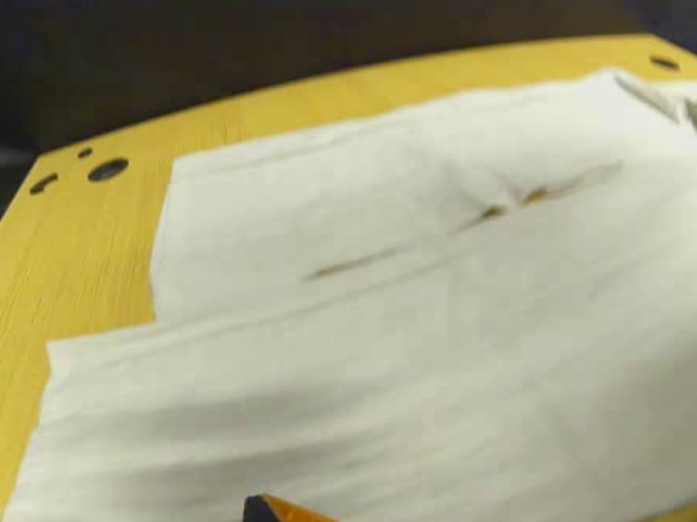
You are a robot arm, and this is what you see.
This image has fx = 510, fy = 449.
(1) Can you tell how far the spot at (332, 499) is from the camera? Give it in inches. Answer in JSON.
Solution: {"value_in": 7.8}
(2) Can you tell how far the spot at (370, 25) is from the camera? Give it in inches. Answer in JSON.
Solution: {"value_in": 23.4}
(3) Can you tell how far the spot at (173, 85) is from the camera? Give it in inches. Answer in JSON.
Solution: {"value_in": 23.0}
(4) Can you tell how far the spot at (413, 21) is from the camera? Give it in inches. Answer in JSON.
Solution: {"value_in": 23.7}
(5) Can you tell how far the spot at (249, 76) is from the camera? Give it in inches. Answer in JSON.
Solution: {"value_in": 24.0}
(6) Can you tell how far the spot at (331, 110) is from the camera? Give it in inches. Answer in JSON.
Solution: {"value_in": 22.7}
